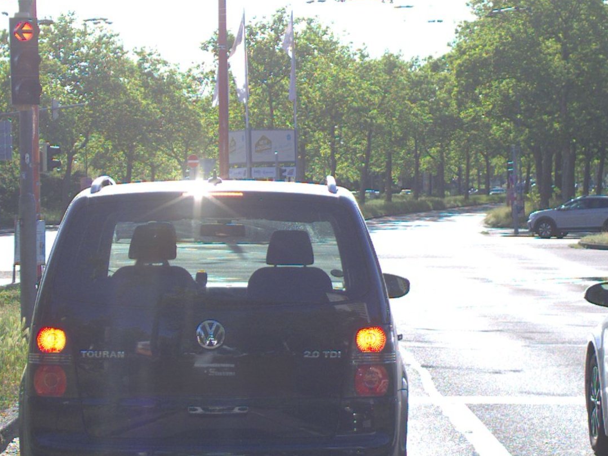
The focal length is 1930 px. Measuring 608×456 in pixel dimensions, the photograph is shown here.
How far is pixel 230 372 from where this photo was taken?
26.3 feet

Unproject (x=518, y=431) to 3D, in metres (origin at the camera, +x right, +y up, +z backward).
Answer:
(1.44, -1.36, -13.02)

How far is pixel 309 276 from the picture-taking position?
809 cm

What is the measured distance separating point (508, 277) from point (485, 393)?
80.3 ft

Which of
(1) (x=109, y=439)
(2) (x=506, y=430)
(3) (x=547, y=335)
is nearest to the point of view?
(1) (x=109, y=439)

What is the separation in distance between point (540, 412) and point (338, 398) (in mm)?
6483

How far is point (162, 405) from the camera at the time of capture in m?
7.95

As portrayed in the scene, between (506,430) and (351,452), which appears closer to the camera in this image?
(351,452)

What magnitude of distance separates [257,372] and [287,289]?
1712 millimetres

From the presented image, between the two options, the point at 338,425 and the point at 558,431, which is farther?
the point at 558,431

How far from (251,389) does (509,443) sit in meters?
4.64

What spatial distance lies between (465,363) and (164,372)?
36.9 feet

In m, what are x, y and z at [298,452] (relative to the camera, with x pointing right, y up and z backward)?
(-0.02, -0.92, -7.94)

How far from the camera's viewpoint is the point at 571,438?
12775 millimetres

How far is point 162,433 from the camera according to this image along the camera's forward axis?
801 centimetres

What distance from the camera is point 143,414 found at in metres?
7.97

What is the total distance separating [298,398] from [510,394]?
310 inches

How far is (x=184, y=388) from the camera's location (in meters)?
8.06

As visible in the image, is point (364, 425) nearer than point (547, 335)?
Yes

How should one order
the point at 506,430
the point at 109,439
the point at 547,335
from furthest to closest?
the point at 547,335 > the point at 506,430 > the point at 109,439

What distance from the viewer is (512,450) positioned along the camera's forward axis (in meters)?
12.0

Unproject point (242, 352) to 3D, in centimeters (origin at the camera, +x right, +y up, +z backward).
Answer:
(-25, -51, -797)

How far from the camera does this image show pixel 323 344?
8052 millimetres
